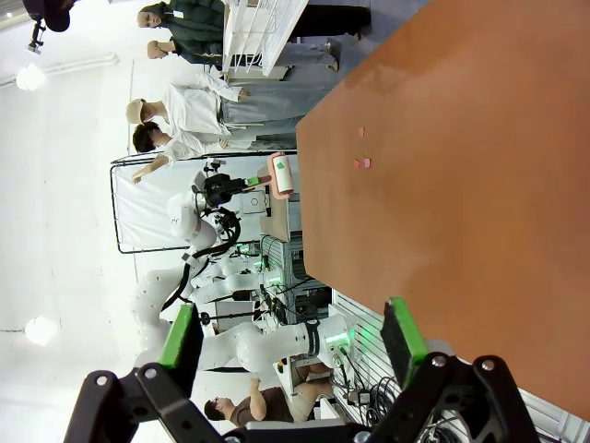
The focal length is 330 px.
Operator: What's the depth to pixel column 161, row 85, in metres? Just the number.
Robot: 3.7
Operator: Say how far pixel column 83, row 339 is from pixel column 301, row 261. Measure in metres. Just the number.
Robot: 3.4
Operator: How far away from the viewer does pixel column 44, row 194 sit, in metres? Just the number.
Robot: 3.4
